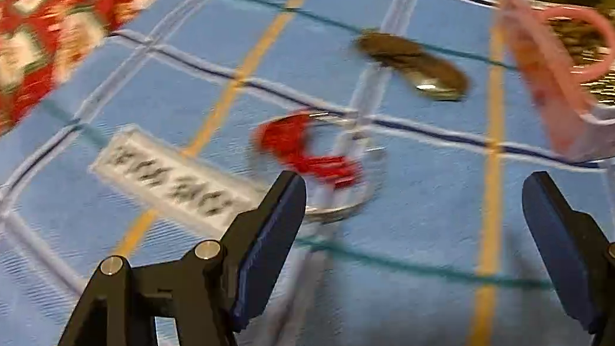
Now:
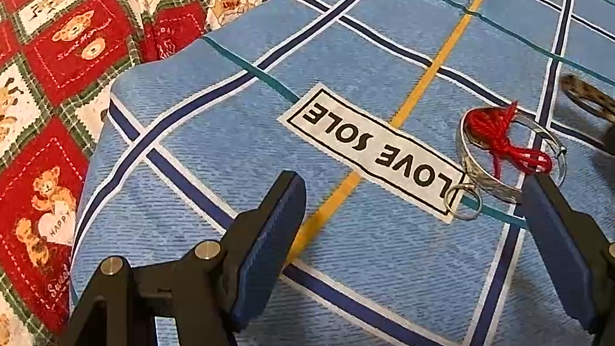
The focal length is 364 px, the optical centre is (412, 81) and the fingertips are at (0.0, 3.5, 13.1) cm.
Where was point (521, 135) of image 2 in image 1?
[327, 140]
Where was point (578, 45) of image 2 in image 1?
[424, 17]
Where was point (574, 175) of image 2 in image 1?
[396, 177]
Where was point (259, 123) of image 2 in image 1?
[75, 175]
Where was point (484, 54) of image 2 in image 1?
[299, 54]
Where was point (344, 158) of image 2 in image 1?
[141, 198]
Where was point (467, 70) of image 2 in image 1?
[277, 76]
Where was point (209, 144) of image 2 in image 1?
[37, 203]
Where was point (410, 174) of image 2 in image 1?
[201, 204]
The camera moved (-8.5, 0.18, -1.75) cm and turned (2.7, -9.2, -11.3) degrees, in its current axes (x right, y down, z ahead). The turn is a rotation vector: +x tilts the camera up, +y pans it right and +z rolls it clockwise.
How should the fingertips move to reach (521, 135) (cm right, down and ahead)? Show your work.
Match in image 1: (327, 140)
Lens distortion: small
With the camera's turn undone = (327, 140) rotated by (-2.7, 9.2, 11.3) degrees = (375, 144)
Parallax in x = 375 - 521 = -146 px
Pixels from centre = 375 - 412 = -37 px
Depth = (focal length × move right - pixels from centre × move ahead) / parallax = (364 × (-8.5) - (-37) × (-1.75)) / (-146) = (-3094 - 64.75) / (-146) = -3158.75 / (-146) = 21.6 cm
Right of the camera ≈ 6.8 cm
Down from the camera ≈ 3.4 cm
From the fingertips = (right, down, depth) - fingertips = (6.8, 3.4, 21.6) - (0.0, 3.5, 13.1) = (6.8, -0.1, 8.5) cm
If I closed now, would that point be between the fingertips? no
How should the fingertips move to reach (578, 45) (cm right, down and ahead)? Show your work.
Match in image 1: (424, 17)
Lens distortion: too large to triangulate
Depth ≈ 29.6 cm
Right of the camera ≈ 14.6 cm
Down from the camera ≈ -3.2 cm
From the fingertips = (right, down, depth) - fingertips = (14.6, -3.2, 29.6) - (0.0, 3.5, 13.1) = (14.6, -6.7, 16.5) cm
If I closed now, would that point be between the fingertips? no
